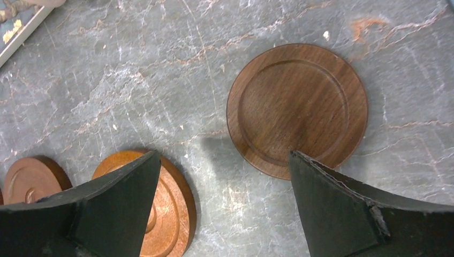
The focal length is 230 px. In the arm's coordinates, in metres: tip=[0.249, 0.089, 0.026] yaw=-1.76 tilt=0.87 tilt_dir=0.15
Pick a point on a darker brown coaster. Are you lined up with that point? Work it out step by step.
Darker brown coaster: pixel (297, 101)
Where the gripper would land if lowered straight down: (233, 150)
Error right in the picture ≈ 0.043 m
Error up in the picture ≈ 0.035 m
Picture right, in the arm's axes = (cos(yaw), sin(yaw)) = (cos(-1.76), sin(-1.76)) = (-0.188, -0.982)
Picture up, in the arm's axes = (-sin(yaw), cos(yaw)) = (0.982, -0.188)
Move = error right * picture right + error up * picture up = 0.043 * (-0.188, -0.982) + 0.035 * (0.982, -0.188) = (0.026, -0.049) m
New position = tip + move = (0.249, 0.089) + (0.026, -0.049) = (0.275, 0.040) m
Length of the move = sqrt(0.026^2 + (-0.049)^2) = 0.055 m
Lined up (within 0.02 m)? 0.055 >= 0.02, so no
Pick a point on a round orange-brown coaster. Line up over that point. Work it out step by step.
Round orange-brown coaster: pixel (37, 179)
Where the gripper would land if lowered straight down: (233, 150)
Error right in the picture ≈ -0.225 m
Error up in the picture ≈ -0.047 m
Picture right, in the arm's axes = (cos(yaw), sin(yaw)) = (cos(-1.76), sin(-1.76)) = (-0.188, -0.982)
Picture up, in the arm's axes = (-sin(yaw), cos(yaw)) = (0.982, -0.188)
Move = error right * picture right + error up * picture up = -0.225 * (-0.188, -0.982) + (-0.047) * (0.982, -0.188) = (-0.004, 0.230) m
New position = tip + move = (0.249, 0.089) + (-0.004, 0.230) = (0.245, 0.319) m
Length of the move = sqrt((-0.004)^2 + 0.230^2) = 0.230 m
Already lined up (within 0.02 m)? 0.230 >= 0.02, so no
